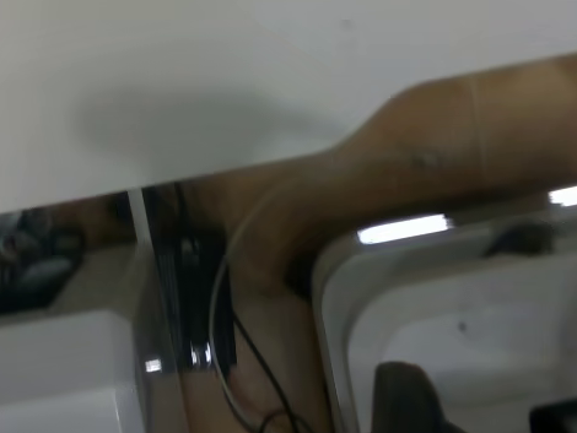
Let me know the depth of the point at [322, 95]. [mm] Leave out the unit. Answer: 384
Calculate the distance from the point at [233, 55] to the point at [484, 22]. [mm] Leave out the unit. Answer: 127
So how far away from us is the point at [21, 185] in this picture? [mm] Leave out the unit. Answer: 374
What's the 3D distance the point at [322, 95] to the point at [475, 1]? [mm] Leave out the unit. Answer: 88
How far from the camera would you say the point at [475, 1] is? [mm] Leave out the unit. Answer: 385
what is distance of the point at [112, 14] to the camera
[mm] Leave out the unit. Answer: 366
